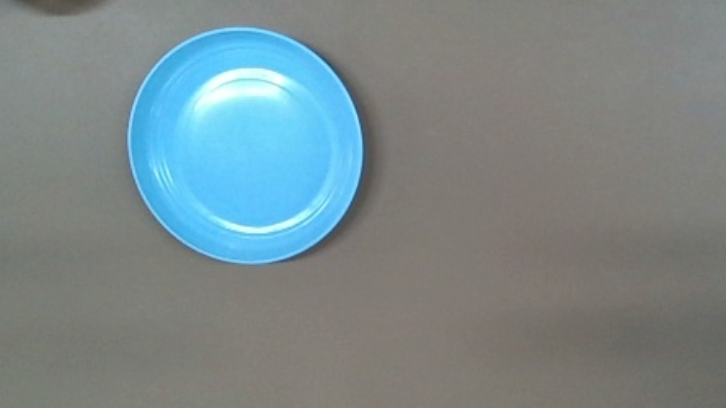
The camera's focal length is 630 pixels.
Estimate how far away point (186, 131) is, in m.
0.548
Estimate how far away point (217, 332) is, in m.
0.587
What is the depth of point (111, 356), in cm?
59.2
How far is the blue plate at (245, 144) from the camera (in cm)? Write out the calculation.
True span ≈ 20.2 cm
Edges: (128, 146), (364, 146)
Span in the image = 364 - 128 = 236 px
Depth = focal length · true span / span in the image = 630 · 20.2 / 236 = 53.9 cm
